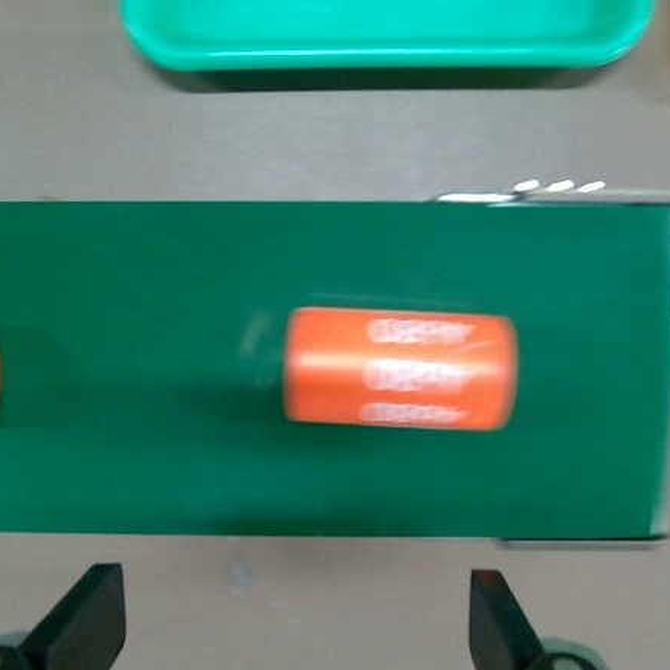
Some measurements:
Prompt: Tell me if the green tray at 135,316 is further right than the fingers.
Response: no

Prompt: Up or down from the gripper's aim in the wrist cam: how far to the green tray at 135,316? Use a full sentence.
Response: Viewed through the wrist-mounted camera, the green tray at 135,316 is displaced vertically from the gripper's boresight by 2.8 in up.

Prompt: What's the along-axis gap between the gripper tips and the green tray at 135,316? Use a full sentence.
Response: The approach-axis offset between the TCP and the green tray at 135,316 is 4.0 in.

